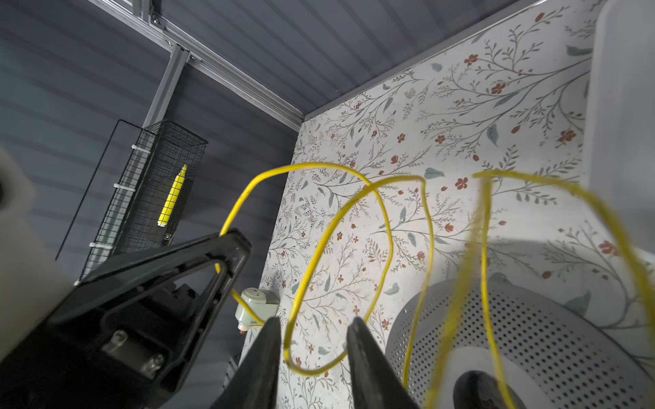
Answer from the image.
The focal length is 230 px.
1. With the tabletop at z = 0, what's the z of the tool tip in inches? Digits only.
10.3
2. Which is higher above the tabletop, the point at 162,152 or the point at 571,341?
point at 162,152
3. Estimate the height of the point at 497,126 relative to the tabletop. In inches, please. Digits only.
0.0
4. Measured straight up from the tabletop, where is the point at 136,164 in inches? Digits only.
14.2
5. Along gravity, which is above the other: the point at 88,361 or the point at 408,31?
point at 88,361
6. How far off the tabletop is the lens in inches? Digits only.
13.0
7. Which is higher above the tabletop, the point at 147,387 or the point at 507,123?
point at 147,387
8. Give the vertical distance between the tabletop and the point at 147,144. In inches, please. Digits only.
14.1
